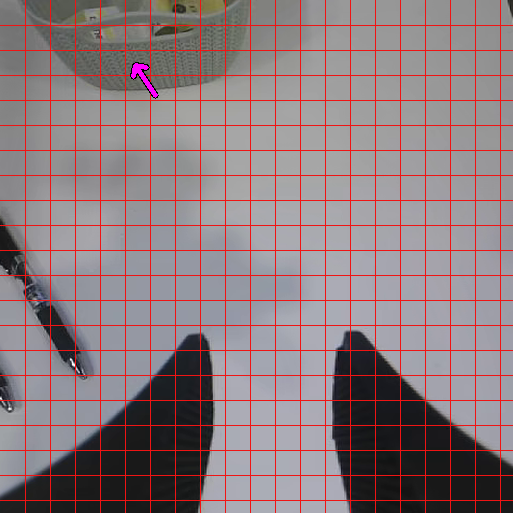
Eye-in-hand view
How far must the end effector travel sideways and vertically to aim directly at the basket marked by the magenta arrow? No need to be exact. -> Left 88 millimetres / up 30 millimetres
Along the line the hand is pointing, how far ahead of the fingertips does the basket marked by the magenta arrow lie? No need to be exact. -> 287 millimetres
